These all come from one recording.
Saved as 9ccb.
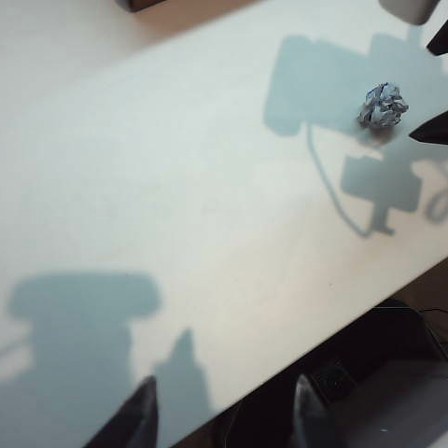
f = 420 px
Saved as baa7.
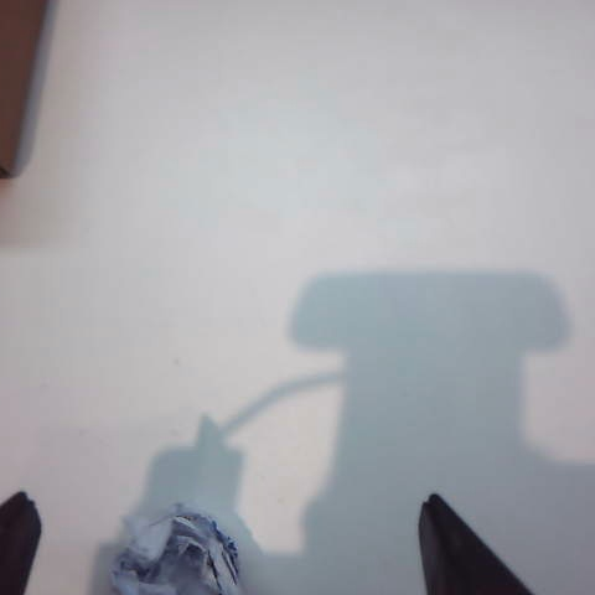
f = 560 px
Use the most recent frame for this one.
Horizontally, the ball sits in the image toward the left.
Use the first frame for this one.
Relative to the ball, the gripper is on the left.
